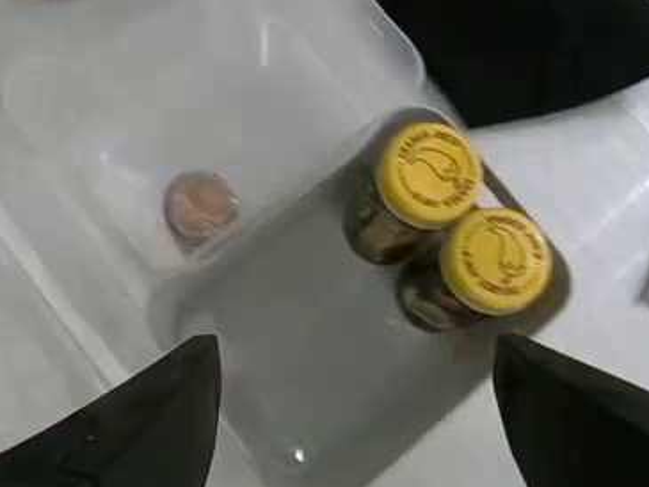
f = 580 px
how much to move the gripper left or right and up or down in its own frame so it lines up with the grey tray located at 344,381 1.0 cm to the right, then 13.7 cm down.
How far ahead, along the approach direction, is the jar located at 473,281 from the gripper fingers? 14.6 cm.
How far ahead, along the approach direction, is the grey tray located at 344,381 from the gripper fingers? 20.9 cm.
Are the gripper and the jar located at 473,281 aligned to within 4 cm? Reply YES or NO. NO.
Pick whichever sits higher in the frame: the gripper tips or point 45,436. The gripper tips.
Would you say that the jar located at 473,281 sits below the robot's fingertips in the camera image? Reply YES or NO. NO.
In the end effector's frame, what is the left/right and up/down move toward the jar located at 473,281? 6.3 cm to the right, then 4.5 cm down.
